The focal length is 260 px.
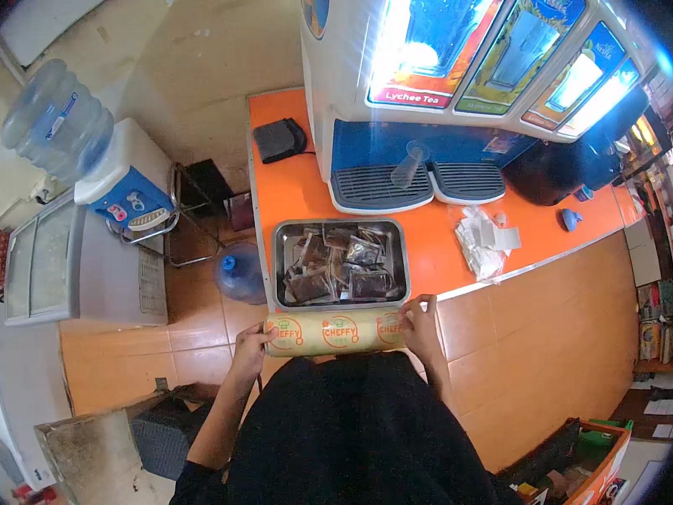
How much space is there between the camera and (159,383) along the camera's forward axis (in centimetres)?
112.4

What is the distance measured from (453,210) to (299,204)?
1.417ft

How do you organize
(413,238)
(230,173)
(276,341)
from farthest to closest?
(230,173), (413,238), (276,341)

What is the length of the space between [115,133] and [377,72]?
800 mm

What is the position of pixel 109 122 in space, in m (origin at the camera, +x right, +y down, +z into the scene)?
(-0.664, -0.401, 0.467)

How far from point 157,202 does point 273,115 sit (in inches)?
21.05

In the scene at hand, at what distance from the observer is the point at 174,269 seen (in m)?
1.271

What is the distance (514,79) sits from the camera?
224mm

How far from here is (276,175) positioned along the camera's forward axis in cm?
66.8

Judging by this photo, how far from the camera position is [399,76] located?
9.18 inches

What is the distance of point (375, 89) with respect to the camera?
255 millimetres

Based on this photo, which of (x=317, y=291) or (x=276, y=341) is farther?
(x=317, y=291)

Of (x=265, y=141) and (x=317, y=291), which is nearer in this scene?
(x=317, y=291)

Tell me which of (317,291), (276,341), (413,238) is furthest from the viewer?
(413,238)

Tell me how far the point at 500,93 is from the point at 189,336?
1.652m

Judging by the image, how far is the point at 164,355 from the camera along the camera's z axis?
4.014 ft

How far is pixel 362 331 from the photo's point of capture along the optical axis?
1.627 ft

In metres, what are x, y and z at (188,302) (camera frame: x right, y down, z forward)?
(-0.855, 0.284, 1.301)

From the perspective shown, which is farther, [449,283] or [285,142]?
[285,142]

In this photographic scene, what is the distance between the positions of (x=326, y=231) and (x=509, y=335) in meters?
1.498

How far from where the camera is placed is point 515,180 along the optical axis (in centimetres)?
68.0

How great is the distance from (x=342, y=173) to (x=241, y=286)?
702mm

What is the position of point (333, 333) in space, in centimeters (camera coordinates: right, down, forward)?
(-0.5, 15.8, 48.8)
